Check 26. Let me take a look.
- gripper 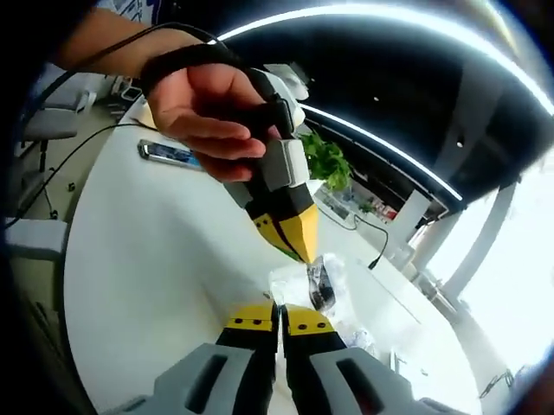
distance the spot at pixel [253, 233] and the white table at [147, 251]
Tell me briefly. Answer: Best guess: 6.2 inches.
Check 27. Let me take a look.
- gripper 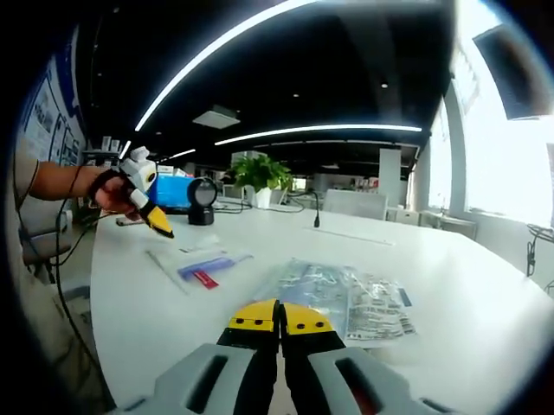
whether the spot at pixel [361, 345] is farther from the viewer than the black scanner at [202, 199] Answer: nope
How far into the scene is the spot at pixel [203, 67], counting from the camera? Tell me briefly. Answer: The spot at pixel [203, 67] sits about 78.4 inches away.
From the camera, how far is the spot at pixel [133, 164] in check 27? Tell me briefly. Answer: I'd say 9.8 inches.
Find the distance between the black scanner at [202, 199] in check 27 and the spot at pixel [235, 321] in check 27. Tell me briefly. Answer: Around 18.2 inches, point to point.
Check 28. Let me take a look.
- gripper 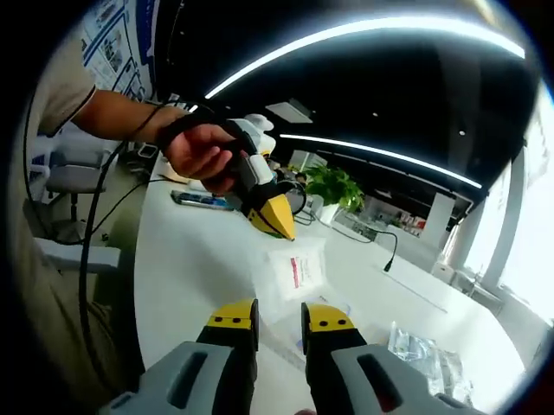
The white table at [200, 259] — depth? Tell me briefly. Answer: About 8.4 inches.
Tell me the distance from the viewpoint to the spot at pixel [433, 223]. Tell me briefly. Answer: Its depth is about 150.8 inches.
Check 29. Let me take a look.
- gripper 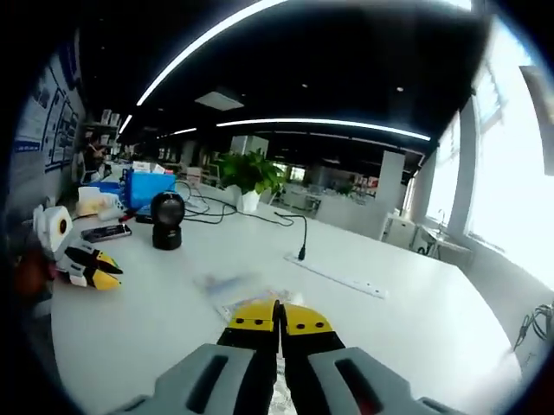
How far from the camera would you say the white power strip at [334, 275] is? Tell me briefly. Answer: I'd say 17.5 inches.
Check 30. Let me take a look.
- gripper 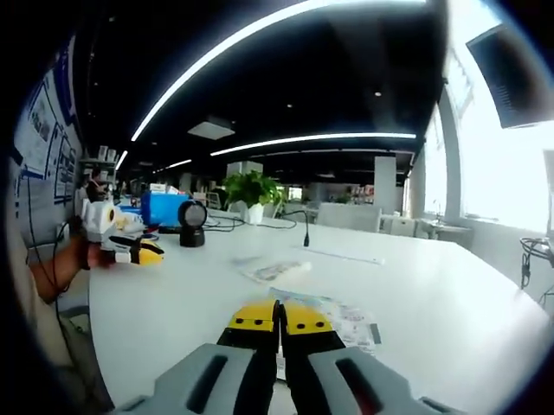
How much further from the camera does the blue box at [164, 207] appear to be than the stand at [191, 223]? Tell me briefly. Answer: 8.8 inches behind.
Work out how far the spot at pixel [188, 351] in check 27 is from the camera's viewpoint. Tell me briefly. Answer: The depth is 3.6 inches.
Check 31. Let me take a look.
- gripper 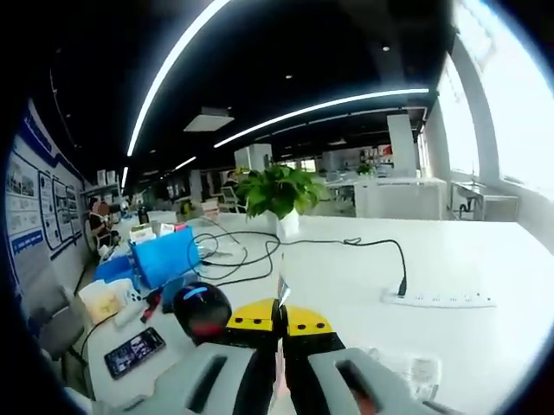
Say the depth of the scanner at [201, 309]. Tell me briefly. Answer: Approximately 8.2 inches.
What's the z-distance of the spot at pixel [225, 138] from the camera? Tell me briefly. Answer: I'd estimate 189.4 inches.
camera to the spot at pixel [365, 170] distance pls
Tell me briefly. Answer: 136.8 inches.
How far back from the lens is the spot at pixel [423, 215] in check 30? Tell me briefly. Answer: Roughly 125.4 inches.
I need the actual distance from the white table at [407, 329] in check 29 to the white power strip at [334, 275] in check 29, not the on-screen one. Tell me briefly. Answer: Somewhere around 9.4 inches.
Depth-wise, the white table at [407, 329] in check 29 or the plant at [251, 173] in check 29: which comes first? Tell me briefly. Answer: It's the white table.
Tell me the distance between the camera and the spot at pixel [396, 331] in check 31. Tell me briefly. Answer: 8.8 inches.
